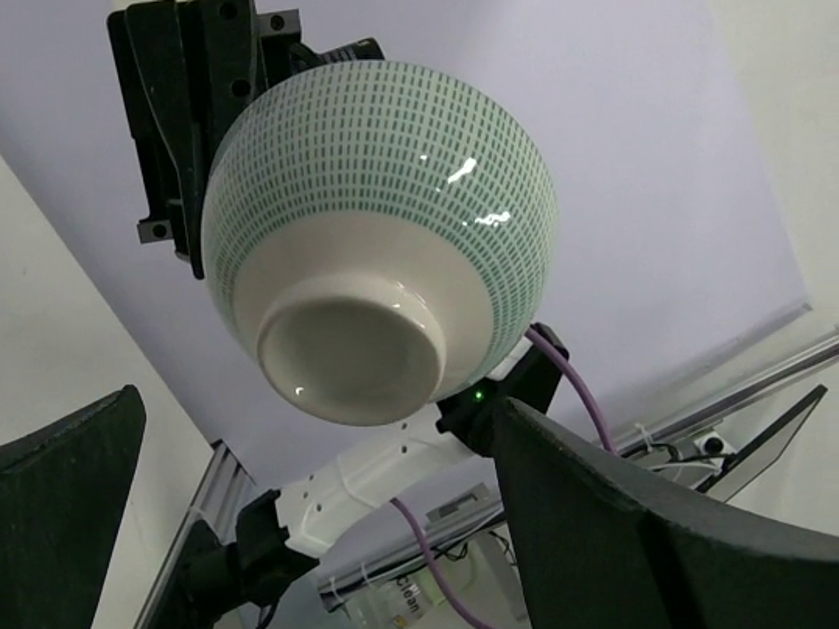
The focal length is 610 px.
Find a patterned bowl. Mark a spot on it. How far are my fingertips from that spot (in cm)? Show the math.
Where the fingertips would meet: pixel (315, 408), depth ≈ 14.9 cm
Patterned bowl: pixel (379, 229), depth ≈ 14.7 cm
Forward = object depth - fingertip depth = 14.7 - 14.9 = -0.2 cm
Right of the fingertips ≈ 1.5 cm
Down from the fingertips ≈ -4.3 cm
Straight-line distance = sqrt(forward^2 + right^2 + down^2) = sqrt((-0.2)^2 + 1.5^2 + (-4.3)^2) = 4.6 cm
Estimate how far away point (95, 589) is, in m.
0.124
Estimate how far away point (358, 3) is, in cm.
73.8
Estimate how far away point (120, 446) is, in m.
0.137
